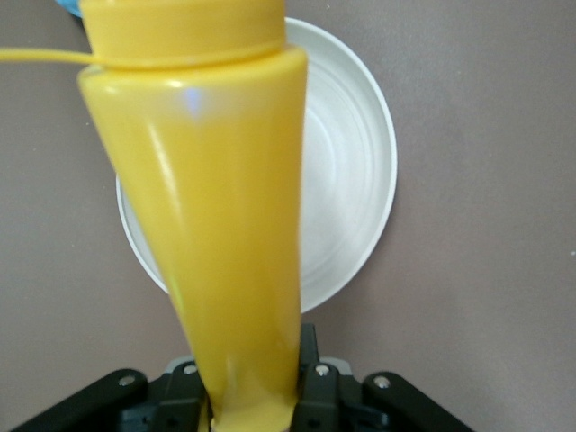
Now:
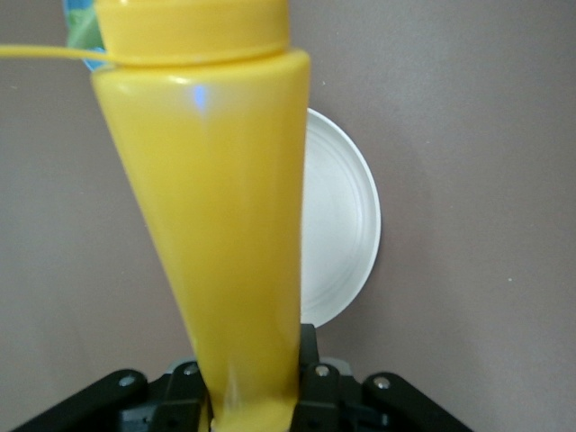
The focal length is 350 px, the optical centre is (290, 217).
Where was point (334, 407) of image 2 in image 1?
on the gripper
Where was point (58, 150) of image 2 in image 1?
[21, 102]
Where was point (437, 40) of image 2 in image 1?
out of view
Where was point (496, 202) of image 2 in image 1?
[550, 151]
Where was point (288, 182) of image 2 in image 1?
moved
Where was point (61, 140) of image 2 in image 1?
[26, 90]
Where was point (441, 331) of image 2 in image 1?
[474, 328]
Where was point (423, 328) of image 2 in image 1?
[449, 324]
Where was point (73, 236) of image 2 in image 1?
[25, 201]
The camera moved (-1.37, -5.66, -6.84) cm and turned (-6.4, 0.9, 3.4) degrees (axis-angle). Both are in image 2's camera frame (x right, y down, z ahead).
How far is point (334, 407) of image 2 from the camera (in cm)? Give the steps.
Match in image 1: it moves with the camera, so can't triangulate
Estimated depth ≈ 9.3 cm
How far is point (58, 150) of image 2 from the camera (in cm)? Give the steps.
Match in image 1: (21, 102)
Lens distortion: small
Without the rotation = (21, 102) rotated by (6.4, -0.9, -3.4) degrees = (-7, 73)
Disparity in y = 73 - 150 = -77 px
Pixels from centre = 73 - 217 = -144 px
Depth = (focal length * move down - pixels from centre * move ahead) / disparity = (350 * (-5.66) - (-144) * (-6.84)) / (-77) = (-1981 - 984.96) / (-77) = -2965.96 / (-77) = 38.5 cm
